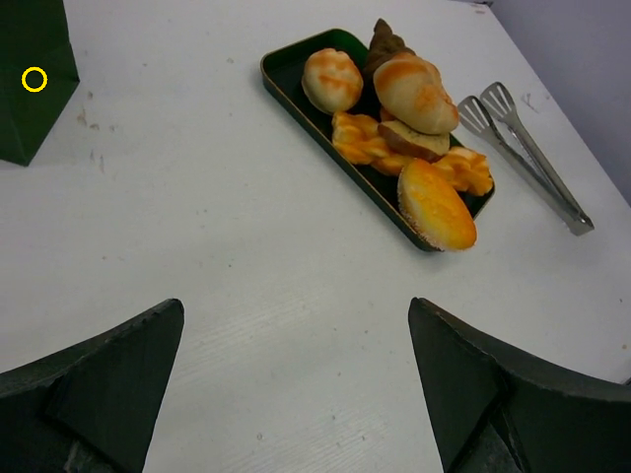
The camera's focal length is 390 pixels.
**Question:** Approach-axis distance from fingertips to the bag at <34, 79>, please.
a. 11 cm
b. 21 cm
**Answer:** b. 21 cm

